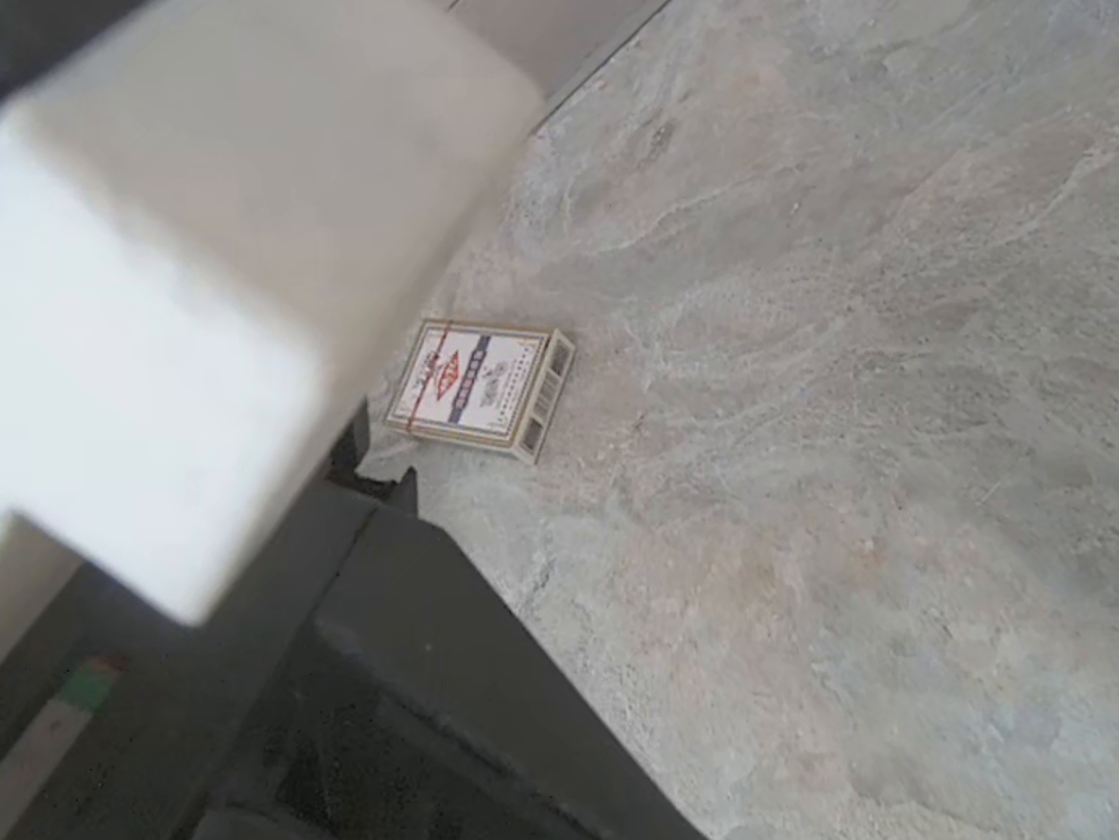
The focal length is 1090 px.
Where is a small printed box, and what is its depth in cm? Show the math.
Position in the image: (487, 374)
Edge pixels: (467, 444), (492, 325)
Size in the image = sqrt((492 - 467)**2 + (444 - 325)**2) = 122 px
Actual size ~ 5.9 cm
Depth = focal length * actual size / size in the image = 1090 * 5.9 / 122 = 52.7 cm
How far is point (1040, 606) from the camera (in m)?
0.371
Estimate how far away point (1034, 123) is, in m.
0.453
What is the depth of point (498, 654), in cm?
13.0
